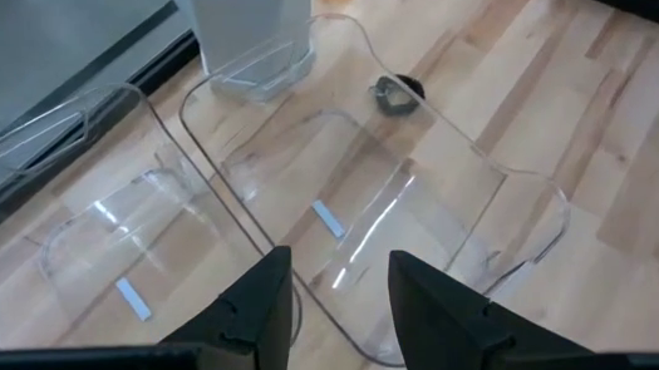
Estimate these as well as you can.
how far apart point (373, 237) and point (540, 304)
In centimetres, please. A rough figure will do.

Roughly 14 centimetres in a straight line.

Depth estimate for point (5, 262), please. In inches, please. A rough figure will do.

Roughly 14 inches.

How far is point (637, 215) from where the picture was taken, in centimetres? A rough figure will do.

Point (637, 215) sits about 37 centimetres away.

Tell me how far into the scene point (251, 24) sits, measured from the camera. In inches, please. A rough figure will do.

14 inches.

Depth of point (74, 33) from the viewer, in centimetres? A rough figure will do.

Maybe 175 centimetres.

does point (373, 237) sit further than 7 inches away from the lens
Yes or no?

Yes.

